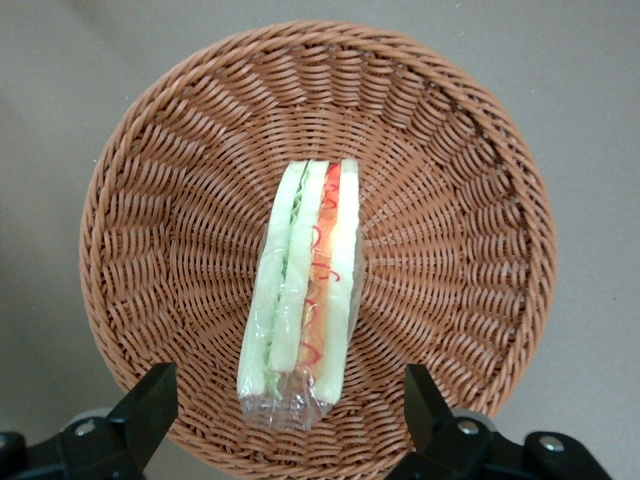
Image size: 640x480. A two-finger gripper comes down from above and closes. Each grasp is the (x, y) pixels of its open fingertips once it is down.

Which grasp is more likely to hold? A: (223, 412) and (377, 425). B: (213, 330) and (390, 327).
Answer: B

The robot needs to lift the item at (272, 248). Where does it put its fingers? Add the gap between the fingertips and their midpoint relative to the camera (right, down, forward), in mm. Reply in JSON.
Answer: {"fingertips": [[238, 317], [366, 328]], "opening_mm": 65, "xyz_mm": [-10, 39, 196]}

